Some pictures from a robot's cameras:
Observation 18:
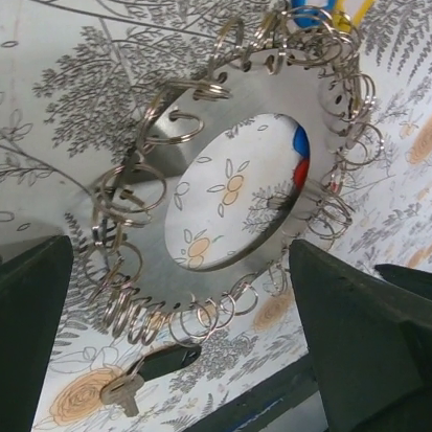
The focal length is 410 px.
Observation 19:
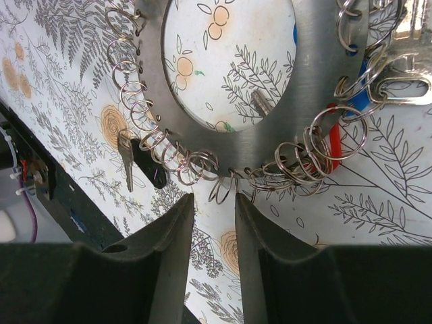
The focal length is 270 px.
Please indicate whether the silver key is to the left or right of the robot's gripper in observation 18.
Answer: left
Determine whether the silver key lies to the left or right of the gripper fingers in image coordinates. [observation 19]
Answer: left
